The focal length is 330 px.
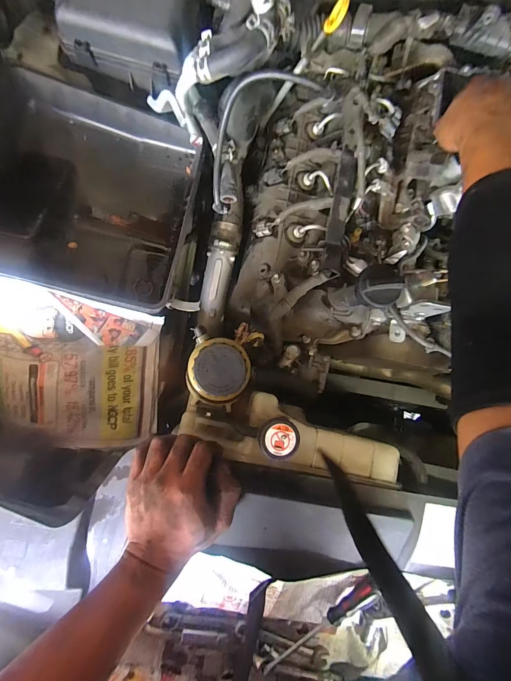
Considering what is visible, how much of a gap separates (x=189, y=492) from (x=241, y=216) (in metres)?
0.444

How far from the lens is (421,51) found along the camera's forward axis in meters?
0.632

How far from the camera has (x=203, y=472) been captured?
360 mm

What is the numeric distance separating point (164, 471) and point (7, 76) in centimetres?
61.6

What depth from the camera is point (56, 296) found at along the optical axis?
0.466m

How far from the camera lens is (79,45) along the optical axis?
48.5 cm

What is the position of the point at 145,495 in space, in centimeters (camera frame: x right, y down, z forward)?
(-11.8, 16.6, 35.4)

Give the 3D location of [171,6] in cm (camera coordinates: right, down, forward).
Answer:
(-11.6, -46.0, 45.7)

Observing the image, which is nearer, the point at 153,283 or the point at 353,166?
the point at 353,166

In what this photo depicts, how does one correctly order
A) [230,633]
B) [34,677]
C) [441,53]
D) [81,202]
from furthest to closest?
[441,53], [81,202], [230,633], [34,677]

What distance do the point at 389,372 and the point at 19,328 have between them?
0.652 m

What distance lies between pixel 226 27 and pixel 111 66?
0.198 meters

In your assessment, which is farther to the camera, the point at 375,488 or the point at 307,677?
the point at 307,677

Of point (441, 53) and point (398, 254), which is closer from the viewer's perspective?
point (398, 254)

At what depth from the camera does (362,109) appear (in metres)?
0.496

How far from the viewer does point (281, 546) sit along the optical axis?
1.376 ft

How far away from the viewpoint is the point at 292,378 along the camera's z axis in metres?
0.592

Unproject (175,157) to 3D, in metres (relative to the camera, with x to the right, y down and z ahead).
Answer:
(-0.139, -0.318, 0.576)

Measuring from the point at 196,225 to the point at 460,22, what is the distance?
545mm

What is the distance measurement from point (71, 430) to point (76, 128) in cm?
52.1

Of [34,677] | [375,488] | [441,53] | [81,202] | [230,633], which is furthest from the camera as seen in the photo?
[441,53]

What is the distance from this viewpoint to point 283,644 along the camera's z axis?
1.524 ft

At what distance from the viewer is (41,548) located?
390 mm
